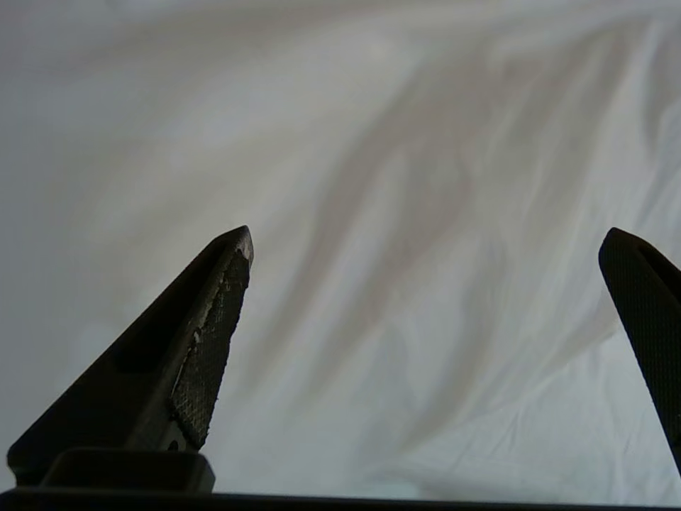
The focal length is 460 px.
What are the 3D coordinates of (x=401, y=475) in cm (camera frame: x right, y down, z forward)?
(4.7, 17.0, 35.1)

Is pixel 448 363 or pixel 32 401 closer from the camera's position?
pixel 32 401

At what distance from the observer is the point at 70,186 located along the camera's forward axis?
0.890 ft

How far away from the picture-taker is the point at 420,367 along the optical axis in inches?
13.34

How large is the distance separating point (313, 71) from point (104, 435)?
0.812ft

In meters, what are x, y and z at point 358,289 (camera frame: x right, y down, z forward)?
(0.013, 0.024, 0.323)

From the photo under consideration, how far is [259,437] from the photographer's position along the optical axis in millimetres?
310

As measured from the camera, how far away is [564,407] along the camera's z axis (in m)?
0.391

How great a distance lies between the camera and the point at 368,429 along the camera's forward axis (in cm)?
33.0

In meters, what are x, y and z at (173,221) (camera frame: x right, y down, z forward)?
(-0.099, -0.020, 0.285)

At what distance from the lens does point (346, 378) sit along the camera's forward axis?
0.319 m

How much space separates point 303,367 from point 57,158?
0.613 ft

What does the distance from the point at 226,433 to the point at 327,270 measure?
0.411 feet

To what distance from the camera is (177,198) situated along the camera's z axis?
28.8cm

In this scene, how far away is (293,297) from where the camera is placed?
0.306 meters

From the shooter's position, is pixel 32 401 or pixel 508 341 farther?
pixel 508 341

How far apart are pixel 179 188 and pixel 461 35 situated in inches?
8.03

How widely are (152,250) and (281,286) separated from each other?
0.079 m

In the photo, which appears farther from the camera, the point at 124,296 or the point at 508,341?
the point at 508,341

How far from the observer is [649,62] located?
389 millimetres

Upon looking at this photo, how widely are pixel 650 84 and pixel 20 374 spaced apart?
50.7 centimetres
